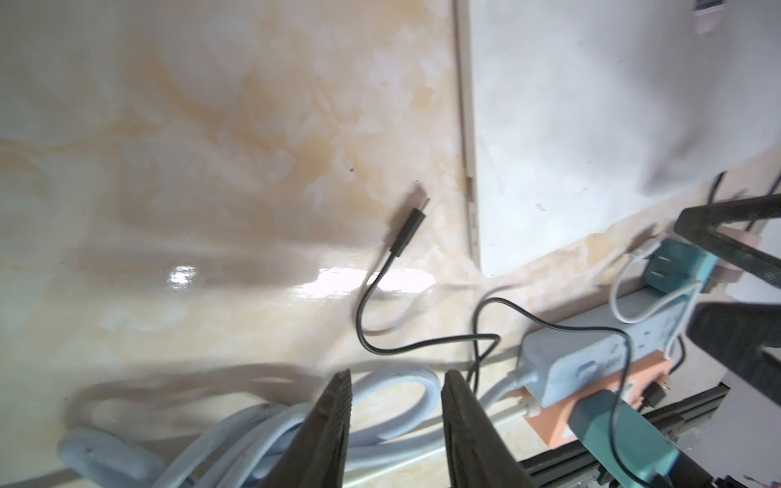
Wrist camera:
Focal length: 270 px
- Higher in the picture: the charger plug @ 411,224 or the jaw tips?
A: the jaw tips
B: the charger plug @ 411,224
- B
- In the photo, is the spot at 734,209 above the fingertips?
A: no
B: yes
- B
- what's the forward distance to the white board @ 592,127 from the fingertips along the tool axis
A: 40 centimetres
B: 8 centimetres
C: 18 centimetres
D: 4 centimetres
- B
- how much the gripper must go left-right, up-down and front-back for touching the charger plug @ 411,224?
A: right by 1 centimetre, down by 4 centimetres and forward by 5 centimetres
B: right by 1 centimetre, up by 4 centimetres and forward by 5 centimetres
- B
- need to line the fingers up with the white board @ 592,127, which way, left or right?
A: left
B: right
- B
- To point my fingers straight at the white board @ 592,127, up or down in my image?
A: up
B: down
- A
